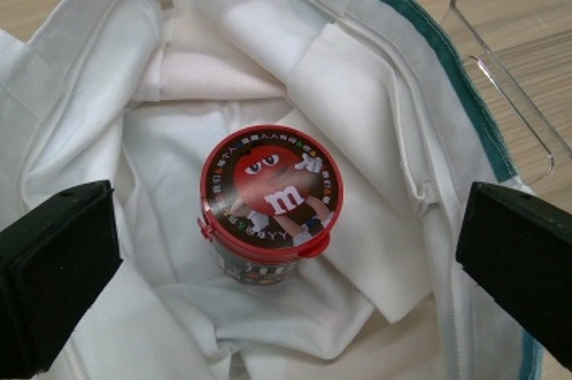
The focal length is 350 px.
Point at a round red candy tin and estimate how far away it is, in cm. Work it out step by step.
Location: (271, 177)
Edges: (201, 200), (338, 209)
Apparent size = √((338 - 201)² + (209 - 200)²) = 137 px
Actual size ≈ 6.0 cm
Depth = focal length · actual size / apparent size = 350 · 6.0 / 137 = 15.3 cm
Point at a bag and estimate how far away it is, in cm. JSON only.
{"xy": [136, 79], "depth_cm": 21.8}
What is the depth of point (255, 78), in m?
0.248
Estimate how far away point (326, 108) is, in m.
0.224
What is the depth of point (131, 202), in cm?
21.9
